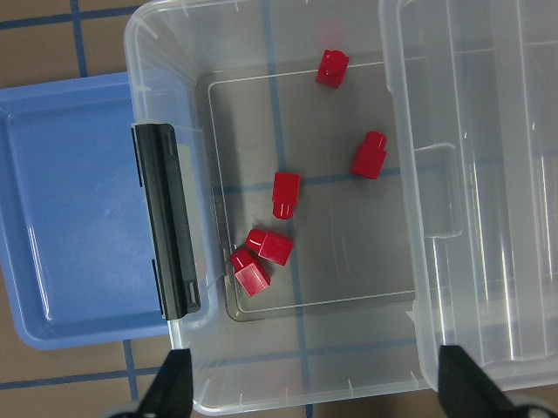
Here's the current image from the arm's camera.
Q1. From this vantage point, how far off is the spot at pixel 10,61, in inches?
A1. 19.8 in

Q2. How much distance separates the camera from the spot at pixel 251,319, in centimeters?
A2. 54.1 cm

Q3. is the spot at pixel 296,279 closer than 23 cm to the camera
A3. no

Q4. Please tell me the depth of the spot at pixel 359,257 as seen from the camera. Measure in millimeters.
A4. 535 mm

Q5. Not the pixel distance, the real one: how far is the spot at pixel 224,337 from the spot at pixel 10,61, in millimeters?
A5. 442 mm

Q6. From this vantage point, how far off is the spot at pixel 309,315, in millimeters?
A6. 542 mm

